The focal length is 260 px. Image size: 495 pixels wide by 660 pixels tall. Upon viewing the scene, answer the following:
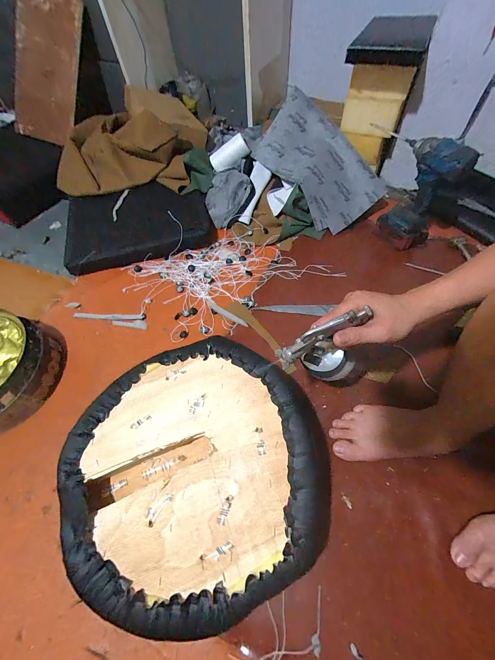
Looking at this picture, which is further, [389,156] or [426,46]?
[389,156]

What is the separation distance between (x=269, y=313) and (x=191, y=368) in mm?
258

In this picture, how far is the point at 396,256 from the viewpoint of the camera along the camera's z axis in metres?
0.74

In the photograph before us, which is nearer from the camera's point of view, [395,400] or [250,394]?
[250,394]

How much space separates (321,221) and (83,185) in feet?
2.61

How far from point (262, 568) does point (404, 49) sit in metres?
1.03

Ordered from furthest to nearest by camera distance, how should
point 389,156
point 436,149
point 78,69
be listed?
point 78,69, point 389,156, point 436,149

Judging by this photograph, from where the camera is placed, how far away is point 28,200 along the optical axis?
0.84m

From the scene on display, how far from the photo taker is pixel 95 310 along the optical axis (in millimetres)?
683

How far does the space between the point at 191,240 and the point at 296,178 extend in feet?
1.14

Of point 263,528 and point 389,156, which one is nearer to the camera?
point 263,528

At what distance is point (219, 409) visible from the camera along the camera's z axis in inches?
17.03

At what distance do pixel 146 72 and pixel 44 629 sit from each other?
63.41 inches

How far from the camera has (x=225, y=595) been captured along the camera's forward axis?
13.44 inches

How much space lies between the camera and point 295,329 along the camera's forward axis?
63.3 centimetres

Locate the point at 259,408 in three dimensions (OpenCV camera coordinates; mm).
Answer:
(19, 129, 428)

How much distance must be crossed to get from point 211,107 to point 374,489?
1.43 metres

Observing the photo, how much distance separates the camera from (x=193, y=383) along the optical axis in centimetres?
46.8

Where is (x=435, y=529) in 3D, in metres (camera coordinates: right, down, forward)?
(0.310, 0.330, 0.429)

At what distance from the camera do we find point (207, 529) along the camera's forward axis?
36.3 cm

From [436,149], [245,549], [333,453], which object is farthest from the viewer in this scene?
[436,149]

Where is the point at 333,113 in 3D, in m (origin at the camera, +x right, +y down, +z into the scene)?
(0.271, -0.679, 0.816)

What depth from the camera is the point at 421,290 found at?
1.159 ft
